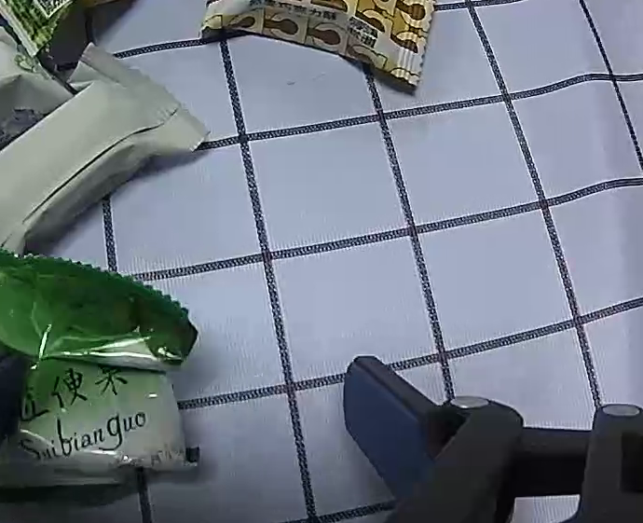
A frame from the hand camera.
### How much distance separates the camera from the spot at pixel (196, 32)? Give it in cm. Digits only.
20.5

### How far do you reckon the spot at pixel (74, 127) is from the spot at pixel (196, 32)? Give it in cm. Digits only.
5.6

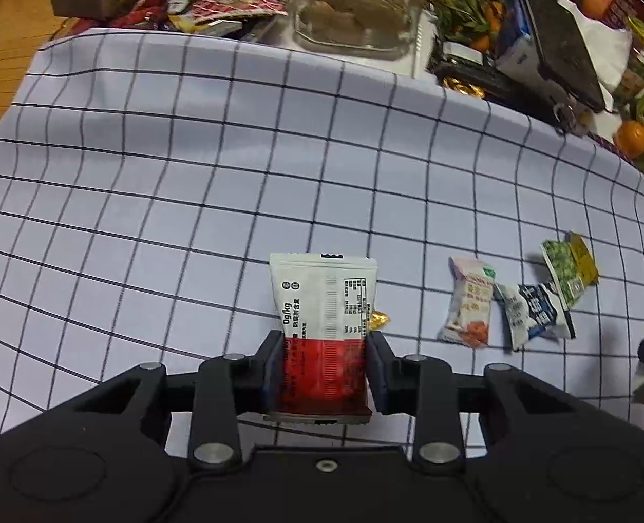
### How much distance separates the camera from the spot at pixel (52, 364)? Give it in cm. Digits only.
21.9

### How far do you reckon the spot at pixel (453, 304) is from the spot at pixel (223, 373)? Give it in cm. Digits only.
19.4

